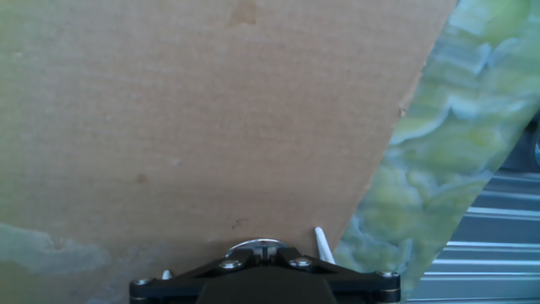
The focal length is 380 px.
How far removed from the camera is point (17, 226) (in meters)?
0.222

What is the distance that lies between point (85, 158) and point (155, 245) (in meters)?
0.077

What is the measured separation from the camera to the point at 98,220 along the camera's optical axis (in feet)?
0.752

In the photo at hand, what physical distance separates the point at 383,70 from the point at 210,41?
3.63 inches

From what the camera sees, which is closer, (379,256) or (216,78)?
(216,78)

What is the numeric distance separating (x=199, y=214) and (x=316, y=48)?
0.124 m

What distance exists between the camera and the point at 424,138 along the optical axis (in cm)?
24.5

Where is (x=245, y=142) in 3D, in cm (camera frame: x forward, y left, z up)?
(21.4, 1.5, 0.4)

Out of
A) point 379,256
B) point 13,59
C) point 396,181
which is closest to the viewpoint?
point 13,59

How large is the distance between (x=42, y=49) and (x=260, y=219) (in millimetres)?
154

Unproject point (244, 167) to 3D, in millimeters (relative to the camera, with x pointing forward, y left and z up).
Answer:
(224, 17, -11)

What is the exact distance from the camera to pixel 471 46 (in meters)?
0.212

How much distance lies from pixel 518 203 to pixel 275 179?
0.208 m

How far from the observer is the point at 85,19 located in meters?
0.165

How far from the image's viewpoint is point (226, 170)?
0.223m

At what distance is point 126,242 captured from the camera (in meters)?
0.243

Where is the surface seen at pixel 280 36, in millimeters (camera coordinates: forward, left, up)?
(183, -4, 54)

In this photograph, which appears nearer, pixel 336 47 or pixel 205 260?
pixel 336 47

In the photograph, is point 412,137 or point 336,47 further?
point 412,137

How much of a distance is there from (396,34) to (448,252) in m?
0.216

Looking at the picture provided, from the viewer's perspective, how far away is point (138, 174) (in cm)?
21.5

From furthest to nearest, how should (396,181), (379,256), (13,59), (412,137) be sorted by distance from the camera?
(379,256) → (396,181) → (412,137) → (13,59)

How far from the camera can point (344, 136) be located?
0.739 ft
